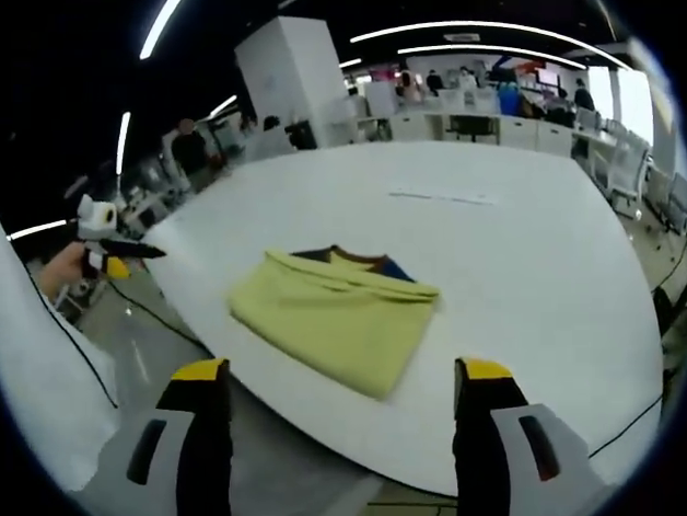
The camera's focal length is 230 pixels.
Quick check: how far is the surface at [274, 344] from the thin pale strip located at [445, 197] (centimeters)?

51.7 cm

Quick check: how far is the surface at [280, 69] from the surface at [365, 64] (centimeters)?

385.0 cm

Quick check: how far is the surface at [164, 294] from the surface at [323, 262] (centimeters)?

52.9 cm

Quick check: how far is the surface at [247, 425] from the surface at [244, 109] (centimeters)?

401.1 cm

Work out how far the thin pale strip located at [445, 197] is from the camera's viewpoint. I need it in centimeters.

54.6 cm

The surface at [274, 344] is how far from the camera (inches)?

13.3 in

